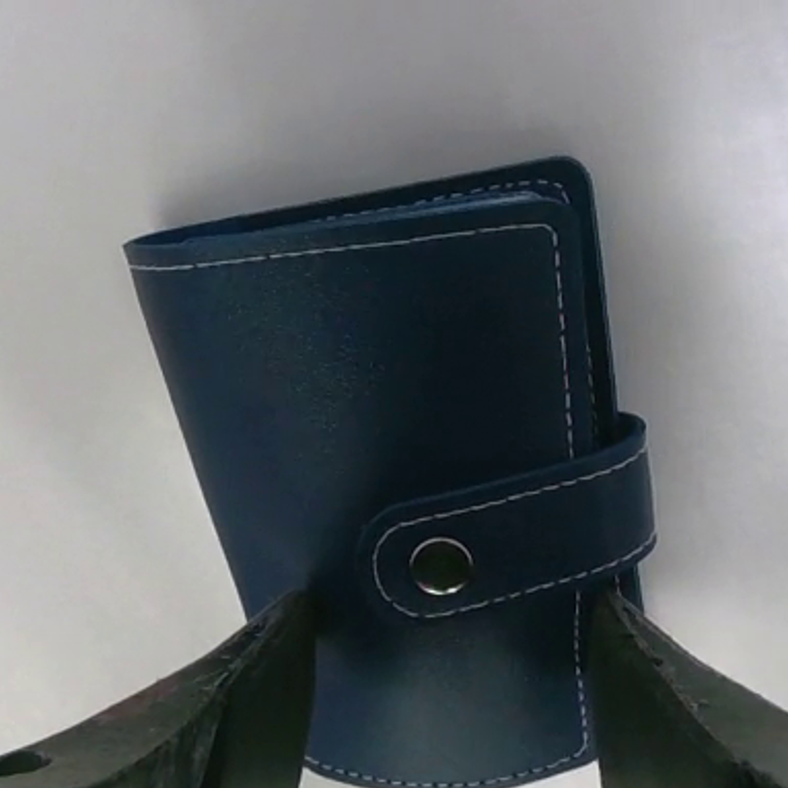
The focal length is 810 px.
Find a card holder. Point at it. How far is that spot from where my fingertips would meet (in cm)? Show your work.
Where the fingertips would meet: pixel (454, 610), depth ≈ 14.9 cm
Card holder: pixel (385, 361), depth ≈ 12.6 cm
Forward = object depth - fingertip depth = 12.6 - 14.9 = -2.3 cm
Right of the fingertips ≈ -1.0 cm
Down from the fingertips ≈ -4.2 cm
Total distance = √(forward² + right² + down²) = √((-2.3)² + (-1.0)² + (-4.2)²) = 4.9 cm
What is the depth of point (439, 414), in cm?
12.9
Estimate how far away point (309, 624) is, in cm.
12.1
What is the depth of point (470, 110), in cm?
12.4
